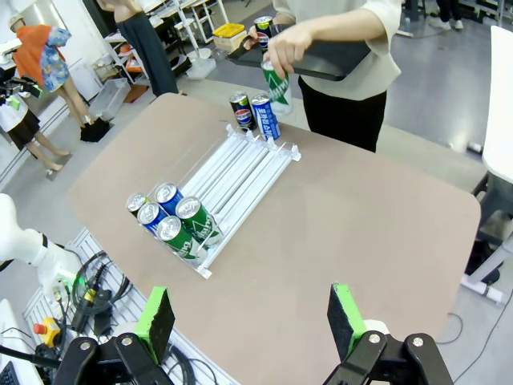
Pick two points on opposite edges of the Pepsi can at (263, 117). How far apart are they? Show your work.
Physical size ≈ 5.0 cm
Edges: (256, 120), (274, 114)
Apparent size = √((274 − 256)² + (120 − 114)²) = 19 px
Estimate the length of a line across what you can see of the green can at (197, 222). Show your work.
Physical size ≈ 5.4 cm
Edges: (188, 230), (209, 213)
Apparent size = √((209 − 188)² + (230 − 213)²) = 27 px
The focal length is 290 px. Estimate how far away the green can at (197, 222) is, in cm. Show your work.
Distance = focal length × physical size / apparent size = 290 × 5.4 / 27 = 58.0 cm
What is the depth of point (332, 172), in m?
0.680
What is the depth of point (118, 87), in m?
2.975
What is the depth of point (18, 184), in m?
2.958
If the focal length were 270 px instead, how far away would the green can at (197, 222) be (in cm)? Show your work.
Distance = focal length × physical size / apparent size = 270 × 5.4 / 27 = 54.0 cm
